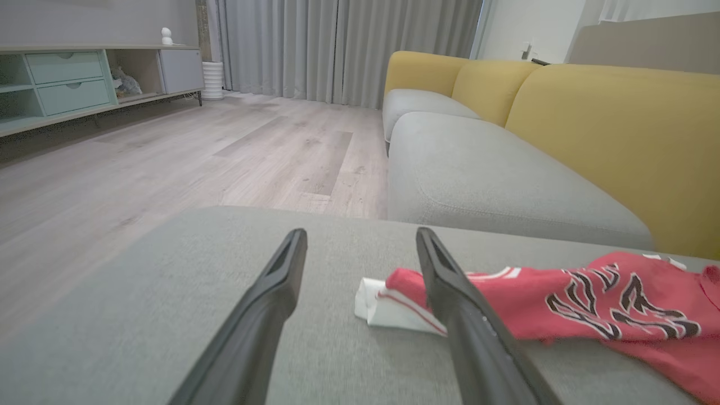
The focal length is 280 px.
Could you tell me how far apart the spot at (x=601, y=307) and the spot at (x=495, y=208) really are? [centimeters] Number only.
35
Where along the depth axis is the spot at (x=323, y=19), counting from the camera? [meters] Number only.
2.99
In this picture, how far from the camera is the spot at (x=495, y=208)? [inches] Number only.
23
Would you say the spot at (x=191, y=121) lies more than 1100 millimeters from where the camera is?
yes
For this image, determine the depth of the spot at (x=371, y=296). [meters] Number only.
0.23
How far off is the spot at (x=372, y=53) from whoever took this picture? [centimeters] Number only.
314
